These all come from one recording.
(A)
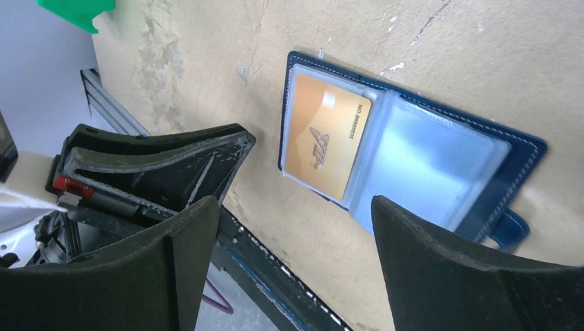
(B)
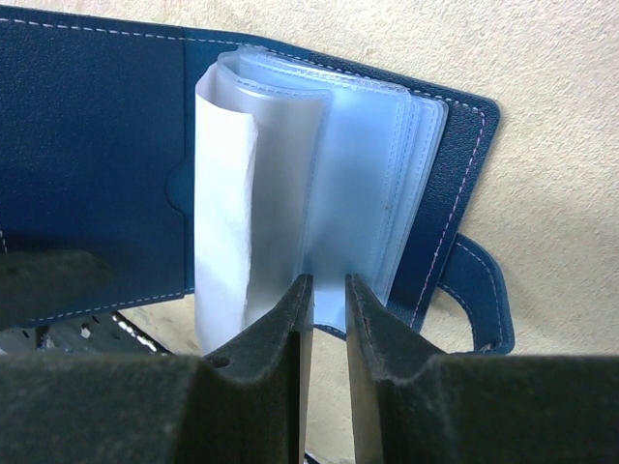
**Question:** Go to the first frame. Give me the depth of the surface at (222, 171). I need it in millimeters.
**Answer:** 235 millimetres

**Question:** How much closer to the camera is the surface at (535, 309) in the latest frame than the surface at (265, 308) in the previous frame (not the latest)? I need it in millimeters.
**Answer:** 262 millimetres

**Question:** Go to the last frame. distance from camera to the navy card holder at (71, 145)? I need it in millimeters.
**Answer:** 127 millimetres

